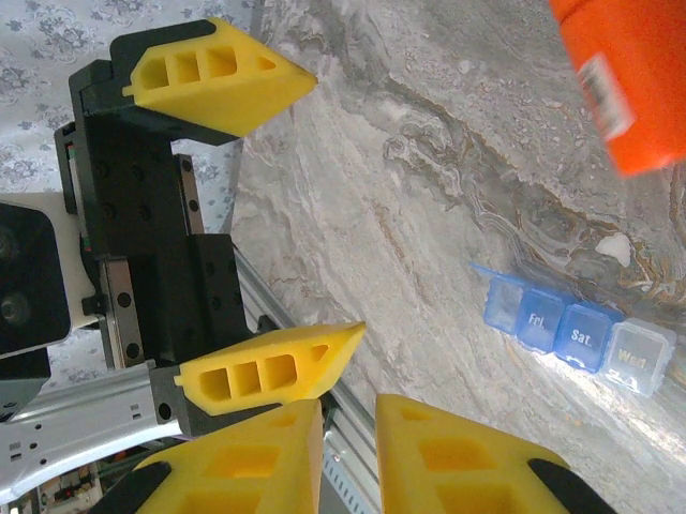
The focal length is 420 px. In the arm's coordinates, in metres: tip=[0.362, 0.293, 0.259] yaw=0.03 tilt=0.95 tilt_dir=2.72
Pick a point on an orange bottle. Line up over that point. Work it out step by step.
Orange bottle: pixel (625, 43)
Spot straight below the gripper: (669, 291)
Offset right in the picture ≈ -0.005 m
Offset up in the picture ≈ 0.126 m
Picture right, in the arm's axes = (cos(yaw), sin(yaw)) = (cos(0.03), sin(0.03)) = (1.000, 0.030)
Picture up, in the arm's axes = (-sin(yaw), cos(yaw)) = (-0.030, 1.000)
Move = offset right × picture right + offset up × picture up = -0.005 × (1.000, 0.030) + 0.126 × (-0.030, 1.000) = (-0.009, 0.126) m
Goal = tip + move = (0.362, 0.293) + (-0.009, 0.126) = (0.353, 0.419) m
Distance to move = √((-0.009)² + 0.126²) = 0.126 m
Lined up before the move (within 0.02 m)? 0.126 ≥ 0.02, so no
